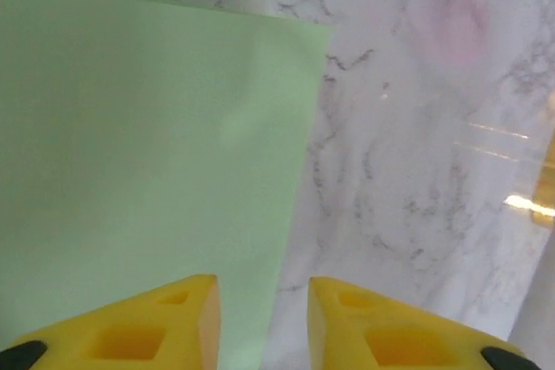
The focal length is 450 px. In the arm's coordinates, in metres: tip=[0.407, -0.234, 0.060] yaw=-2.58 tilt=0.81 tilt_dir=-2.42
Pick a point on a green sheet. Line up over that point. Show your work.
Green sheet: pixel (120, 134)
Spot straight below the gripper: (145, 219)
Offset right in the image ~ -0.003 m
Offset up in the image ~ 0.027 m
Image right, in the arm's axes = (cos(yaw), sin(yaw)) = (cos(-2.58), sin(-2.58)) = (-0.846, -0.533)
Image up, in the arm's axes = (-sin(yaw), cos(yaw)) = (0.533, -0.846)
Move = offset right * image right + offset up * image up = -0.003 * (-0.846, -0.533) + 0.027 * (0.533, -0.846) = (0.017, -0.021) m
Target = tip + move = (0.407, -0.234) + (0.017, -0.021) = (0.424, -0.255) m
Length of the move = sqrt(0.017**2 + (-0.021)**2) = 0.027 m
Lined up before moving (within 0.02 m)? 0.027 >= 0.02, so no
